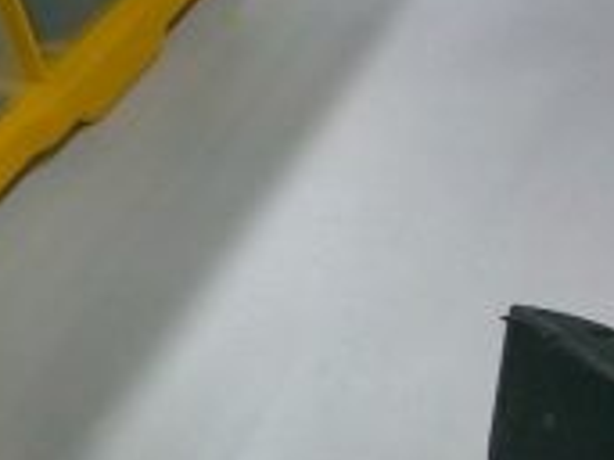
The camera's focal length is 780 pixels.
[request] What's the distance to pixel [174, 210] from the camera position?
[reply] 263 millimeters.
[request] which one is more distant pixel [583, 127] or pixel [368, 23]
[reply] Pixel [368, 23].
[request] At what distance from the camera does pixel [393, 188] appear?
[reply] 262 millimeters.
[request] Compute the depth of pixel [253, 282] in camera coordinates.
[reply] 238 millimeters.
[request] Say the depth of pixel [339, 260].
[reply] 242 millimeters.
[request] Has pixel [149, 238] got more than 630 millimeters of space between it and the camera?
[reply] No.
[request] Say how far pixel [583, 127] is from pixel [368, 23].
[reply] 98 millimeters.
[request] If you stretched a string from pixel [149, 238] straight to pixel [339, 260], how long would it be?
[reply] 63 millimeters.
